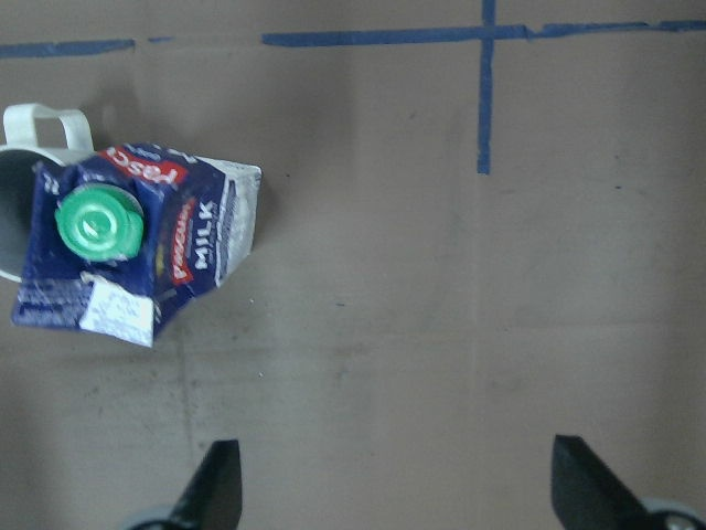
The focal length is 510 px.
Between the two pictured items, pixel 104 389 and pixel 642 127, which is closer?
pixel 642 127

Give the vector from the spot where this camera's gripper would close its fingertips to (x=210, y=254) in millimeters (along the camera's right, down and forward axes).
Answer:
(-95, -65, 134)

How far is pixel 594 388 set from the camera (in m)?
0.45

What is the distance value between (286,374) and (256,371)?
0.03 meters

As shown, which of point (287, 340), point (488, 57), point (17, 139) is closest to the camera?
point (17, 139)

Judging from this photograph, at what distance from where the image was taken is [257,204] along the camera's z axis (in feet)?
1.32

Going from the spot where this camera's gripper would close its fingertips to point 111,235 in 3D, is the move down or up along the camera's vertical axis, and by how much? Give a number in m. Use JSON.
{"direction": "up", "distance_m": 0.071}

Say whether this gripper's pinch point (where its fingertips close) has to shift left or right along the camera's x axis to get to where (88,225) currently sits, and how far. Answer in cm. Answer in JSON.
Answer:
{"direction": "left", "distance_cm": 12.5}

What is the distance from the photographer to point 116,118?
385 mm

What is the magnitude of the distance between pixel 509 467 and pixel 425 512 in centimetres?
8.8

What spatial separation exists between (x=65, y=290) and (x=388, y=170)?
0.25 meters

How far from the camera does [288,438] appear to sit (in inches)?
17.71

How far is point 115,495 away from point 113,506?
12 mm

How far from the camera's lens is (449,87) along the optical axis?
388mm

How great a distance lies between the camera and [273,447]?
45.1 centimetres

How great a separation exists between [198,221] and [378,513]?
13.25 inches

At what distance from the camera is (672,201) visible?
41.3cm

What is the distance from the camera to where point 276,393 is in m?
0.44

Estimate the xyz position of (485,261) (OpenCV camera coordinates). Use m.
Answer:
(0.107, -0.005, 0.419)

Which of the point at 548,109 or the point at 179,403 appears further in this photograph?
the point at 179,403

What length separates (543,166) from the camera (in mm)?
403

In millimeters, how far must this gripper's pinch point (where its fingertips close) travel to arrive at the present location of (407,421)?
301

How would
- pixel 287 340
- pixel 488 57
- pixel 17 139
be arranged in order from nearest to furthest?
pixel 17 139 → pixel 488 57 → pixel 287 340

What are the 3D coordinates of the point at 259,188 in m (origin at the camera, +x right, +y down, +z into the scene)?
(-0.074, -0.061, 0.400)

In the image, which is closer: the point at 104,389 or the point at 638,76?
the point at 638,76

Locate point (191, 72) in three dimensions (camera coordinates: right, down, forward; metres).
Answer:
(-0.121, -0.144, 0.379)

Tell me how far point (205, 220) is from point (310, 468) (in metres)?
0.27
